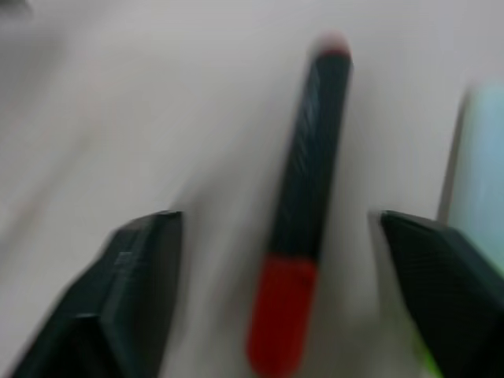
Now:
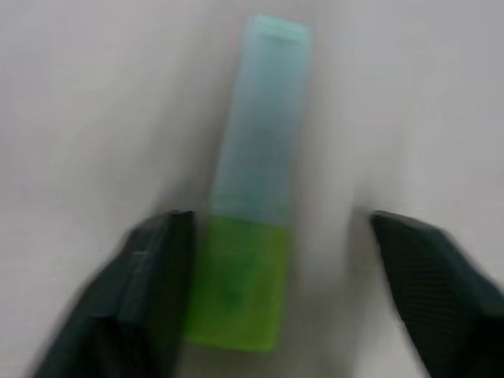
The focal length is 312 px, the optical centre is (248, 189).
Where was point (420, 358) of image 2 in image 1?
on the gripper
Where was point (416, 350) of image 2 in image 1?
on the gripper
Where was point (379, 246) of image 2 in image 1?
on the gripper
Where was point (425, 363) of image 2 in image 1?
on the gripper
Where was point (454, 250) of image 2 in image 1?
on the gripper
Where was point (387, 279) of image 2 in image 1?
on the gripper
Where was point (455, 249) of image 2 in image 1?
on the gripper
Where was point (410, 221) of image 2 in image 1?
on the gripper
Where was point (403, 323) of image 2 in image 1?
on the gripper
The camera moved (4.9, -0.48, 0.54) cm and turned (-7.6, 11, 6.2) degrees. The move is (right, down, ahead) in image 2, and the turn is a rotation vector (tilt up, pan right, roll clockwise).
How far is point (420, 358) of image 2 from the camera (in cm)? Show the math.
Same point in image 1: it moves with the camera, so can't triangulate
Estimated depth ~ 7.5 cm
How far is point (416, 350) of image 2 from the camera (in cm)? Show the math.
Same point in image 1: it moves with the camera, so can't triangulate
Estimated depth ~ 7.6 cm
